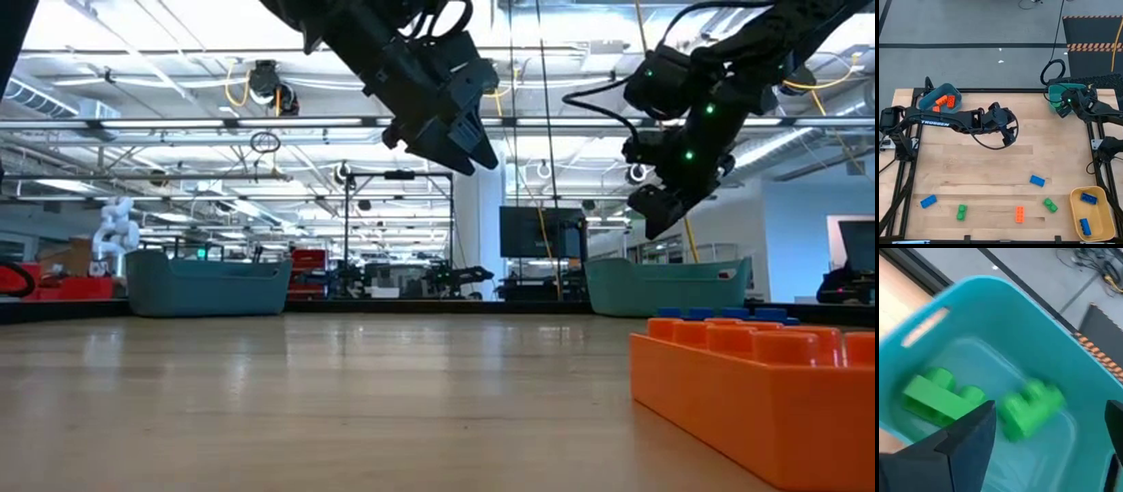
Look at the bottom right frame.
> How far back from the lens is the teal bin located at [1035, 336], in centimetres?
20.7
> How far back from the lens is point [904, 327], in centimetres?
14.0
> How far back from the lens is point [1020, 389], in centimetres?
24.1
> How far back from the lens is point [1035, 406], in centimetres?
21.1
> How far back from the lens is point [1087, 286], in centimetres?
193.2
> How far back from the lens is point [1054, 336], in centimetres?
19.6
